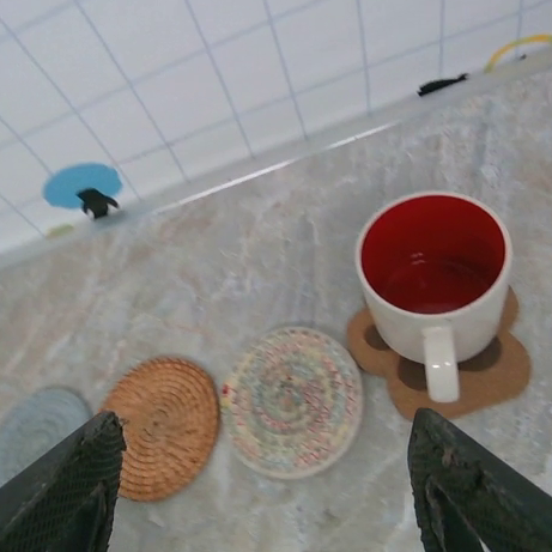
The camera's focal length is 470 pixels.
If a hook dragged the red-lined mug horizontally until it lined up with the picture's centre, would it move right or left?
left

Suppose the image is mirrored across its vertical midline. Is the small brown coaster @ (x=497, y=375) then left or right of centre?
left

Which side of the frame, left or right, holds the red-lined mug?
right

